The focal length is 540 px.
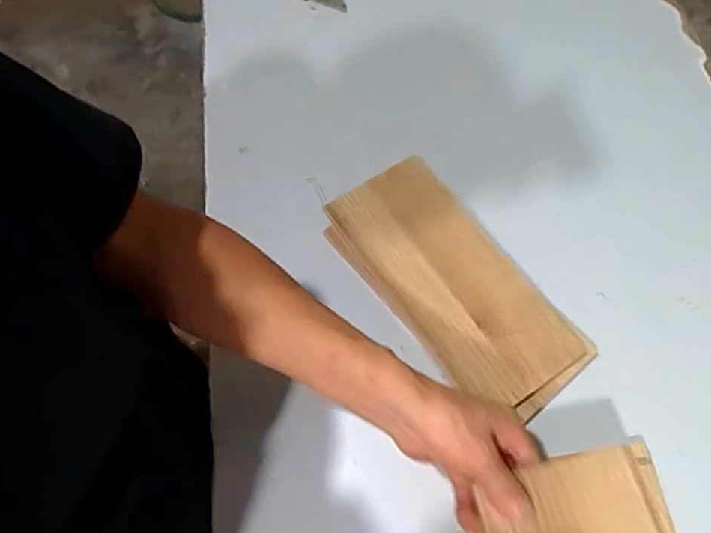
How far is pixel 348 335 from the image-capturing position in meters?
0.430

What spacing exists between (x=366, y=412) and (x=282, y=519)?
7.19 inches

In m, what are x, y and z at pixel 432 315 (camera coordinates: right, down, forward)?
(0.083, 0.052, 0.577)

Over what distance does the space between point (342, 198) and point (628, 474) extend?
408 mm

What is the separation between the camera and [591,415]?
1.734 feet

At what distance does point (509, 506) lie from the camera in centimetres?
40.6

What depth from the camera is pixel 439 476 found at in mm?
528

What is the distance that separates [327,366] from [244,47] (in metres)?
0.737

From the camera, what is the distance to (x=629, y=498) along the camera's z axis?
1.361 feet

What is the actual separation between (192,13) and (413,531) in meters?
2.106

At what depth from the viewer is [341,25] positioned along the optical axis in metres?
0.864

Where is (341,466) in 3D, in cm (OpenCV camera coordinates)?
(-1.3, 19.6, 54.6)

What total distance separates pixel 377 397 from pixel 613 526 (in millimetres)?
204

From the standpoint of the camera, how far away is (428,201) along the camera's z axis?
0.619 metres

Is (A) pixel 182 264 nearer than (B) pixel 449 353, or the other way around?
(A) pixel 182 264

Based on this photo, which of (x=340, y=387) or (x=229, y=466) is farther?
(x=229, y=466)

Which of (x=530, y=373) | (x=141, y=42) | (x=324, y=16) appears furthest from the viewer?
(x=141, y=42)

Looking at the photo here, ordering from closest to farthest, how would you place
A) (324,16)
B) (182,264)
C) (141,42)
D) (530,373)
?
1. (182,264)
2. (530,373)
3. (324,16)
4. (141,42)

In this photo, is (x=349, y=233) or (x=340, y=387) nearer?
(x=340, y=387)

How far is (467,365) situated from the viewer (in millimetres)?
554

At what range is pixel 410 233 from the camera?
0.619m

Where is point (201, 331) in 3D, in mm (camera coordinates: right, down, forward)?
(-111, 47, 407)

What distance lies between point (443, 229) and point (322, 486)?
0.294 metres
